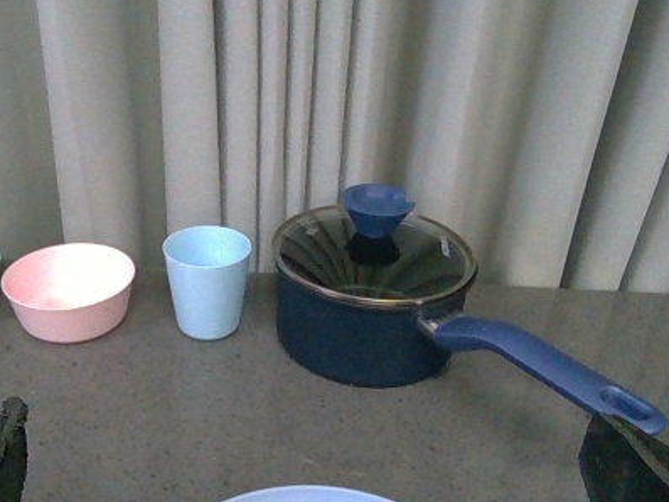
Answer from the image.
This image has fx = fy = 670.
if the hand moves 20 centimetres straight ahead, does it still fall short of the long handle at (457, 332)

yes

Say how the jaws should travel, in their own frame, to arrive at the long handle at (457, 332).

0.143 metres to the right, 0.200 metres down and 0.318 metres forward

